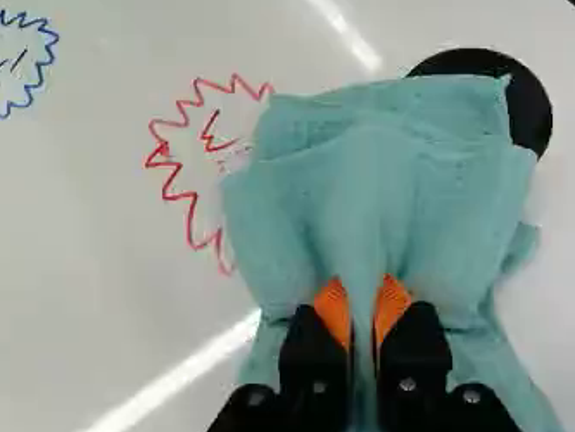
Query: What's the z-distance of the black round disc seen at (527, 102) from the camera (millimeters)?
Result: 215 millimeters
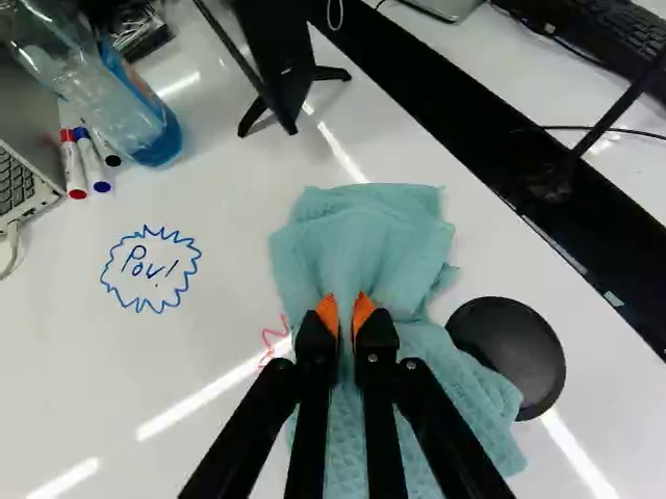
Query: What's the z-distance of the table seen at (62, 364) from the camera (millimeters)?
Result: 226 millimeters
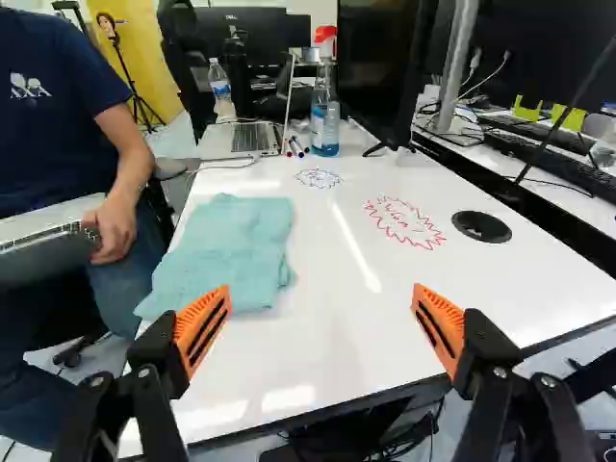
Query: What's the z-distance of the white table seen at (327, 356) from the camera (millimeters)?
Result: 223 millimeters
